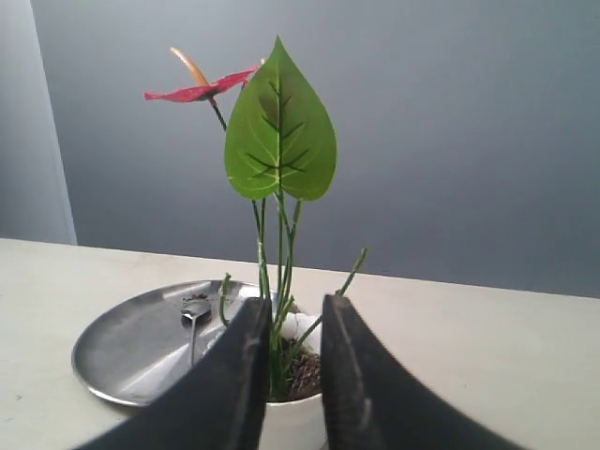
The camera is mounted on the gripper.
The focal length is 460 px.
**How far from the camera would you say the surface at 457,390 is? (Unit: cm)**
44 cm.

**Need the farther of the surface at 163,180 and the surface at 506,216 from the camera.**
The surface at 163,180.

**Depth-wise, which is further back, the surface at 552,352 or the surface at 232,304?**
The surface at 232,304.

**What is the depth value of the surface at 331,230? (Unit: cm)**
97 cm.

**what depth is the surface at 127,175 at
(Unit: cm)**
111 cm.

**Estimate the true distance between the surface at 232,304 and the surface at 457,390. (Unit: cm)**
28 cm.

